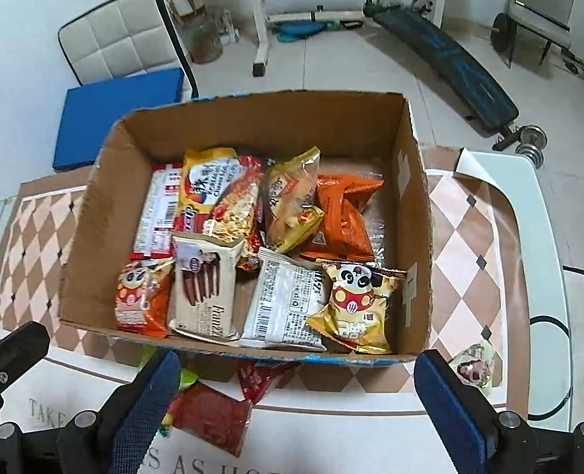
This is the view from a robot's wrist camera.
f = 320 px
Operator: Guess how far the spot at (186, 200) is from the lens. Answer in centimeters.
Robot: 34.8 cm.
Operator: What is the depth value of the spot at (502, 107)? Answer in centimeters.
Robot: 117.7 cm.
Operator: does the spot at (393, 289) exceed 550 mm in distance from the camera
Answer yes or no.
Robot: No.
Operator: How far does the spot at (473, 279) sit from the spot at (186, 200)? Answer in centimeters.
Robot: 33.6 cm.
